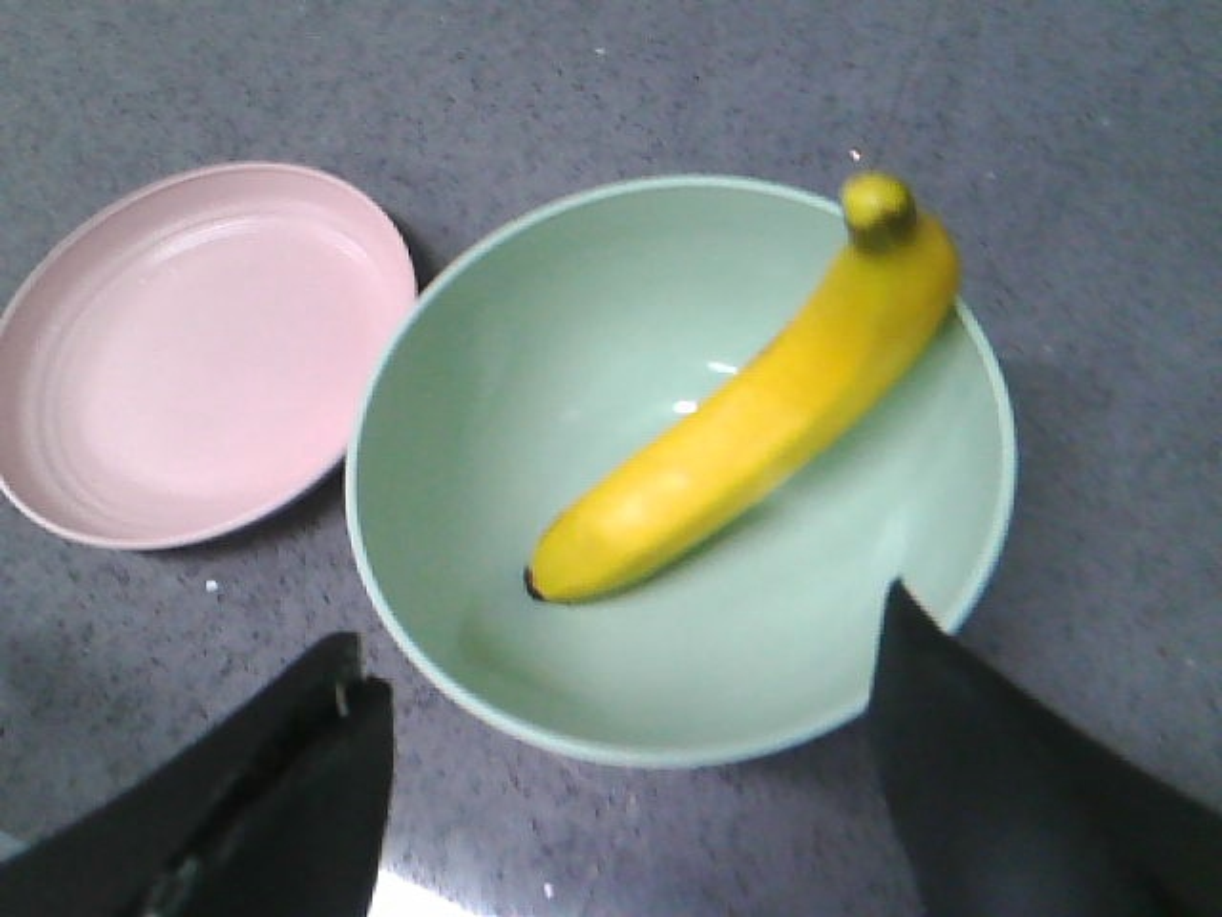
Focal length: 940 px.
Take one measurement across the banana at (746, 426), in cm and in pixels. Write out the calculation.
Physical size ≈ 16.0 cm
Edges: (602, 594), (930, 214)
Size in pixels = √((930 - 602)² + (594 - 214)²) = 502 px
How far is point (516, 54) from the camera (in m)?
0.501
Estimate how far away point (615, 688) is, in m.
0.307
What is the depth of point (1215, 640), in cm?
32.4
